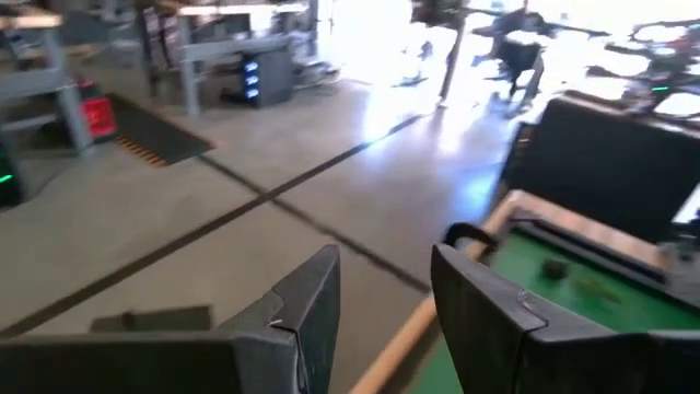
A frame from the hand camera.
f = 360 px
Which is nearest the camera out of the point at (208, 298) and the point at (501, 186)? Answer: point at (208, 298)
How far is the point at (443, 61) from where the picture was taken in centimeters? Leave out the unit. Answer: 426
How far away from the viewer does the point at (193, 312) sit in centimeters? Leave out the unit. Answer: 80
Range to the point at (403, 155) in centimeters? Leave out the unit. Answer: 279
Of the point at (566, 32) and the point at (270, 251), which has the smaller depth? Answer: point at (270, 251)
